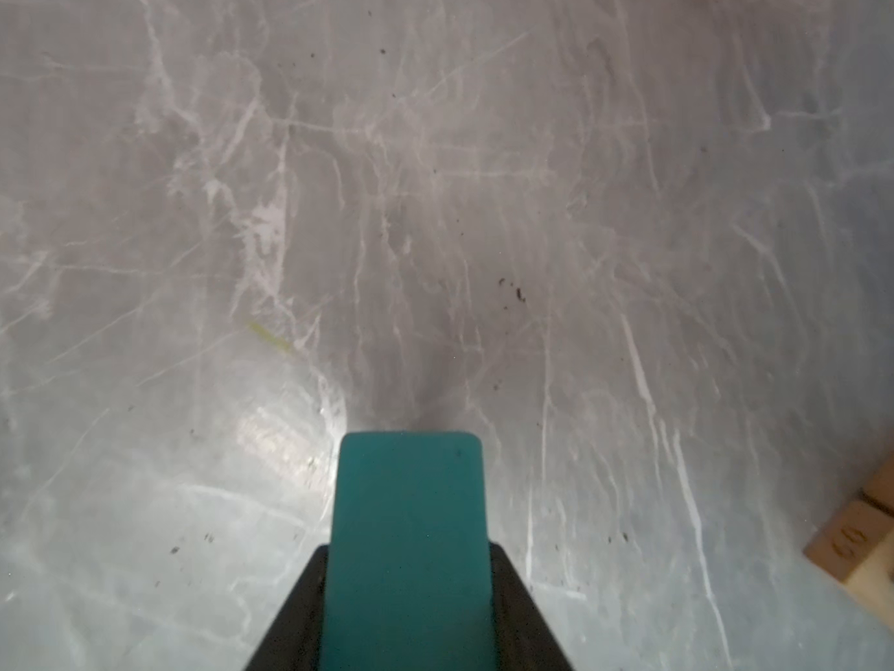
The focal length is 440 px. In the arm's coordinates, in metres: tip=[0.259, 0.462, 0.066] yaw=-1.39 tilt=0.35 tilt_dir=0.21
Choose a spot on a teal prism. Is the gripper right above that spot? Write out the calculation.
Teal prism: pixel (407, 500)
Where the gripper would land: (403, 567)
Gap right in the image ≈ 0.000 m
Gap up in the image ≈ 0.018 m
Image right, in the arm's axes = (cos(yaw), sin(yaw)) = (cos(-1.39), sin(-1.39)) = (0.180, -0.984)
Image up, in the arm's axes = (-sin(yaw), cos(yaw)) = (0.984, 0.180)
Move = gap right * image right + gap up * image up = 0.000 * (0.180, -0.984) + 0.018 * (0.984, 0.180) = (0.018, 0.003) m
New position = tip + move = (0.259, 0.462) + (0.018, 0.003) = (0.277, 0.465) m
Length of the move = sqrt(0.018^2 + 0.003^2) = 0.018 m
Lined up (within 0.02 m)? 0.018 < 0.02, so yes
